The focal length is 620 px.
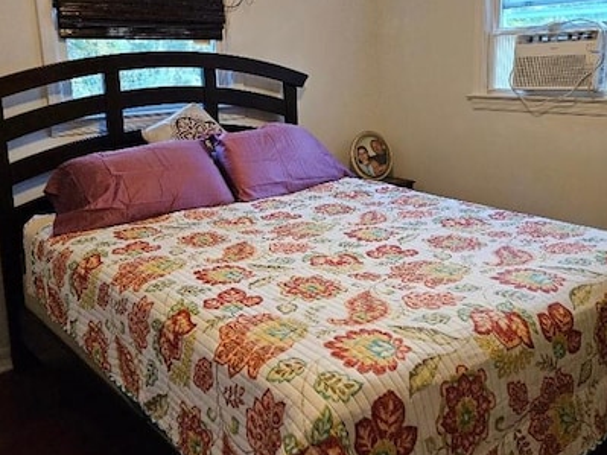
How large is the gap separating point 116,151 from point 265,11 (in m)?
1.28

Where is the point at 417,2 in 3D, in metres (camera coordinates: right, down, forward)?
(0.68, -1.35, 3.60)

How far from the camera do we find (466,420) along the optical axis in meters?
1.41

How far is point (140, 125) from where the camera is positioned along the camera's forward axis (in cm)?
306

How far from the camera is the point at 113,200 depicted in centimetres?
246

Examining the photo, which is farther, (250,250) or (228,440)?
(250,250)

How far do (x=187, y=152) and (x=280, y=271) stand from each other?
105cm

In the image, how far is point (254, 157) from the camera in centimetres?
289

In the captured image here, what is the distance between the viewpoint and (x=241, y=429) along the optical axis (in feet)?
4.54

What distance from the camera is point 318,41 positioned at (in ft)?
12.0

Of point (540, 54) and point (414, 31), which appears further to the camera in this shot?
point (414, 31)

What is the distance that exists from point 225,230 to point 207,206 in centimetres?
36

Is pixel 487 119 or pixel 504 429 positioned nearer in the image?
pixel 504 429

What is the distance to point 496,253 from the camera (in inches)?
78.0

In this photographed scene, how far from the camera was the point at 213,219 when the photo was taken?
2.49m

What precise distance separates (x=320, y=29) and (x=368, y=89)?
54cm

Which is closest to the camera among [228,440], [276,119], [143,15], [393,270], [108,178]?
[228,440]

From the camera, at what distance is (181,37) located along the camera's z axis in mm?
3094

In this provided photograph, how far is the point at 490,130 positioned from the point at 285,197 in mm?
1286

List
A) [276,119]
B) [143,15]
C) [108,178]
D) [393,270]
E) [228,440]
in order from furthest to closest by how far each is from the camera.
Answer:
[276,119], [143,15], [108,178], [393,270], [228,440]

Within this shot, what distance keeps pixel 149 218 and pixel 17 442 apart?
939mm

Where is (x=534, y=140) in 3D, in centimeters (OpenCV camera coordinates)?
(120, -45, 317)

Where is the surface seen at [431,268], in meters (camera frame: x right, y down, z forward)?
(0.38, 0.12, 1.87)
